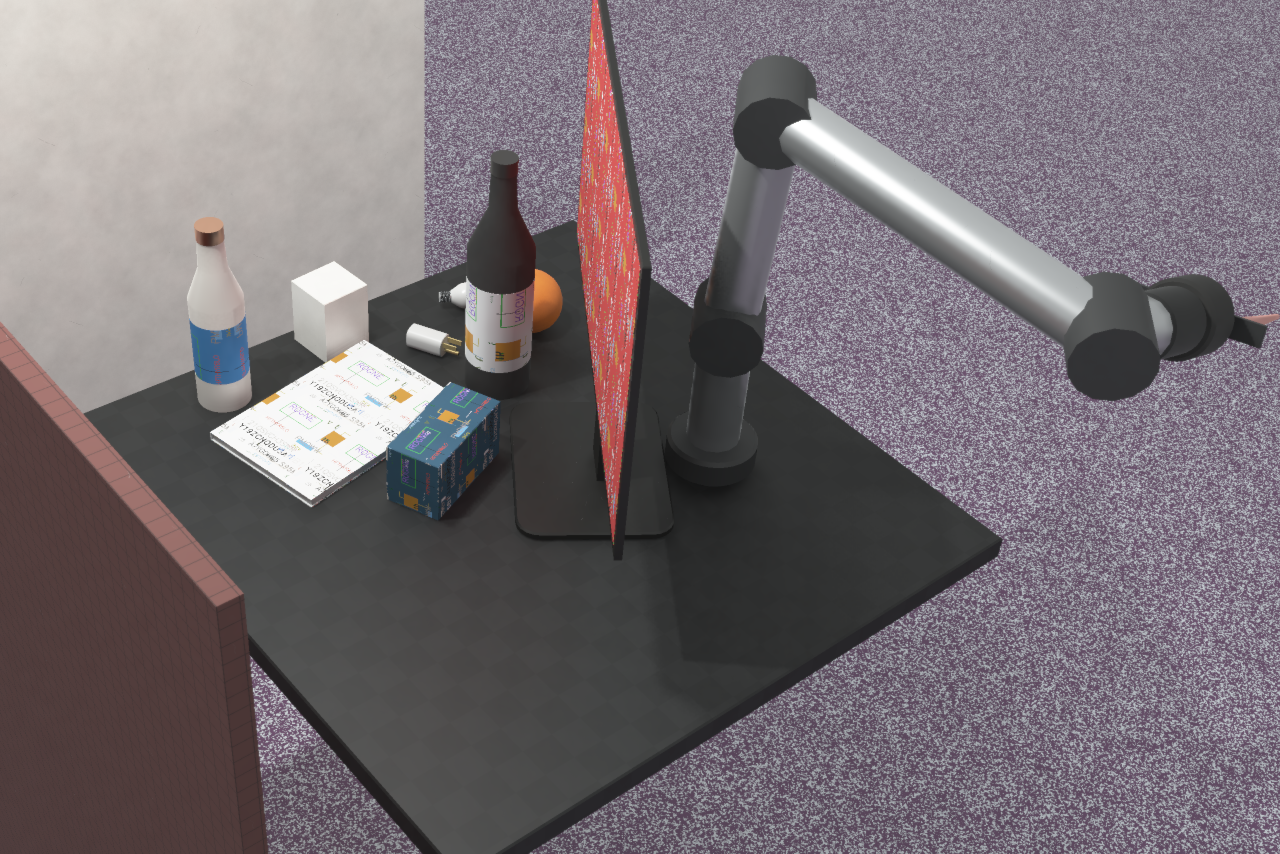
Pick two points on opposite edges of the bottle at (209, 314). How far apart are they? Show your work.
Actual size ≈ 5.9 cm
Endpoints: (189, 317), (244, 311)
Apparent size = √((244 - 189)² + (317 - 311)²) = 55 px
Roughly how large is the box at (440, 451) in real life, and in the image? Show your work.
Actual size ≈ 15.1 cm
Endpoints: (395, 502), (489, 397)
Apparent size = √((489 - 395)² + (502 - 397)²) = 141 px
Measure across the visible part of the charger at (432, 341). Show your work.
Actual size ≈ 6.1 cm
Endpoints: (407, 333), (456, 349)
Apparent size = √((456 - 407)² + (349 - 333)²) = 52 px
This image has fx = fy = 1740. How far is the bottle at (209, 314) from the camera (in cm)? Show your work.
Distance from the camera = focal length · actual size / apparent size = 1740 · 5.9 / 55 = 186.7 cm
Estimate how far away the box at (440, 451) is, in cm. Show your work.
Distance from the camera = focal length · actual size / apparent size = 1740 · 15.1 / 141 = 186.3 cm
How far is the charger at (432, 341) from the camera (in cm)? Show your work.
Distance from the camera = focal length · actual size / apparent size = 1740 · 6.1 / 52 = 204.1 cm
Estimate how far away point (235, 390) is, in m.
1.939
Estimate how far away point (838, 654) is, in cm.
177.6
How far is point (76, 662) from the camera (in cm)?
142.3
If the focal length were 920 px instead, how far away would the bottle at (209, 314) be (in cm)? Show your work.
Distance from the camera = focal length · actual size / apparent size = 920 · 5.9 / 55 = 98.7 cm
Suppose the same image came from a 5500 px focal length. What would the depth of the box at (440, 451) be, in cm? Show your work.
Distance from the camera = focal length · actual size / apparent size = 5500 · 15.1 / 141 = 589.0 cm
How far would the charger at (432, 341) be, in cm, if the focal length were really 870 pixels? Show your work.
Distance from the camera = focal length · actual size / apparent size = 870 · 6.1 / 52 = 102.1 cm
